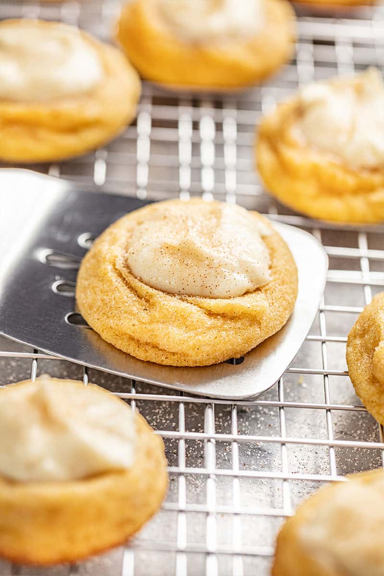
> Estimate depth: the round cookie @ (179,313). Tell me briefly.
Seen from the camera, the round cookie @ (179,313) lies at a depth of 29.3 cm.
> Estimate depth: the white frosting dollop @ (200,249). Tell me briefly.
Seen from the camera, the white frosting dollop @ (200,249) lies at a depth of 29.8 cm.
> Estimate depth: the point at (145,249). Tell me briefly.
Seen from the camera, the point at (145,249) lies at a depth of 30.4 cm.
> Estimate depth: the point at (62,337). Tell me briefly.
Seen from the camera, the point at (62,337) lies at a depth of 30.2 cm.
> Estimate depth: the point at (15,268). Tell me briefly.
Seen from the camera, the point at (15,268) lies at a depth of 32.0 cm.
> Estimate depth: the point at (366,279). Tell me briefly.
Seen from the camera, the point at (366,279) lies at a depth of 33.6 cm.
